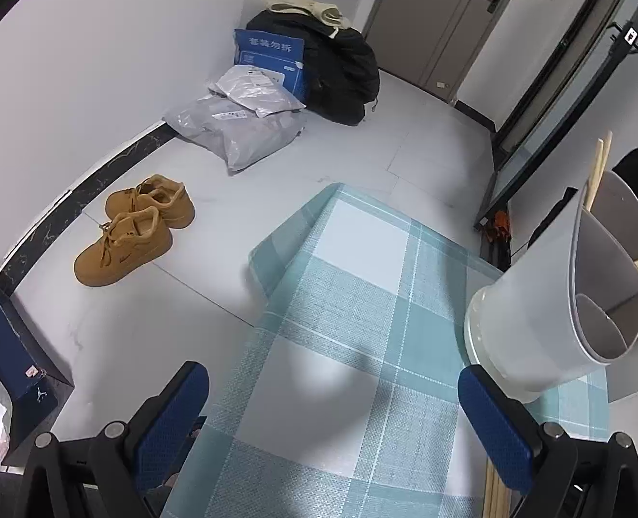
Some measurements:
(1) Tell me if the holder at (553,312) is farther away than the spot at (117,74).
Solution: no
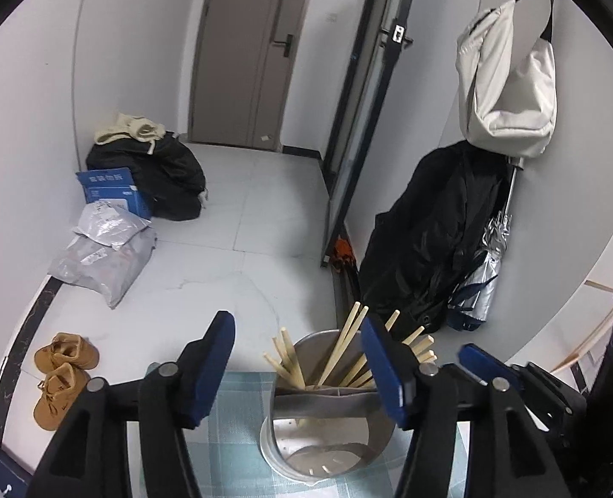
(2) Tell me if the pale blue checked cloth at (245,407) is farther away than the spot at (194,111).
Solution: no
